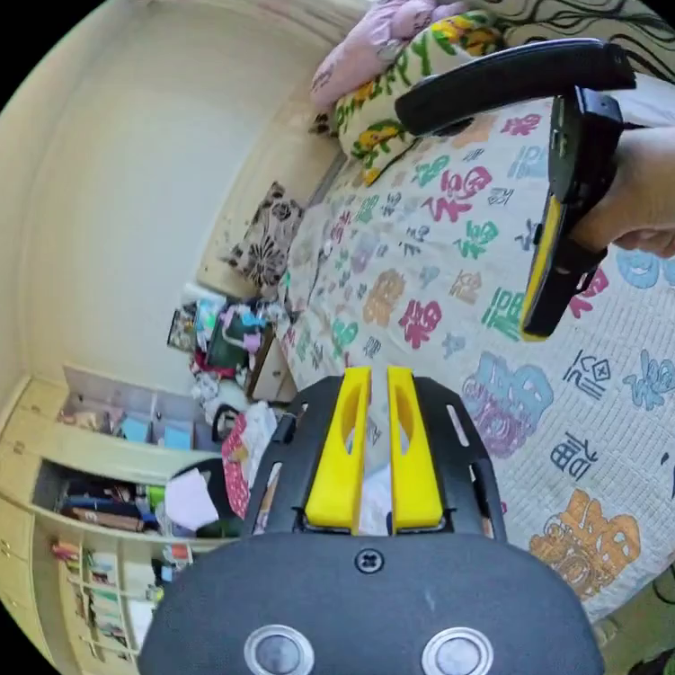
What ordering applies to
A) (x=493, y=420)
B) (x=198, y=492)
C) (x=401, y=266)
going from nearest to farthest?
(x=493, y=420)
(x=401, y=266)
(x=198, y=492)

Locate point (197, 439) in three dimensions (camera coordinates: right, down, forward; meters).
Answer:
(-1.311, 0.878, 2.011)

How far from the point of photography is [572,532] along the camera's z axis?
175 mm

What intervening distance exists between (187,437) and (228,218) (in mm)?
1816

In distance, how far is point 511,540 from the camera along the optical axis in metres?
0.24

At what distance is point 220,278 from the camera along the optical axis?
64.58 inches

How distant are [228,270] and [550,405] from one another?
5.878 feet

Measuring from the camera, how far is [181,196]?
4.496 ft

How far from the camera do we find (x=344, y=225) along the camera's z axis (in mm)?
1084

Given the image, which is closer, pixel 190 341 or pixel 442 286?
pixel 442 286

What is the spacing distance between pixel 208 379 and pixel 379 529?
1.62 meters

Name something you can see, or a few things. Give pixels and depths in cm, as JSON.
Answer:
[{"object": "bed", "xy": [445, 281], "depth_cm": 51.5}]

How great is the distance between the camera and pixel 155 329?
168.5 centimetres

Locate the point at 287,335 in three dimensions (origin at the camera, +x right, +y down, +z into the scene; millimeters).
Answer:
(-258, -12, 1287)

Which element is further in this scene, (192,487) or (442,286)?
(192,487)

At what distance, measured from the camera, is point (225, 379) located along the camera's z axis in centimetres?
171.9

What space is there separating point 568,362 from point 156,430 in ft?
8.79

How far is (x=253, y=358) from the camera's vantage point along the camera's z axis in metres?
1.62
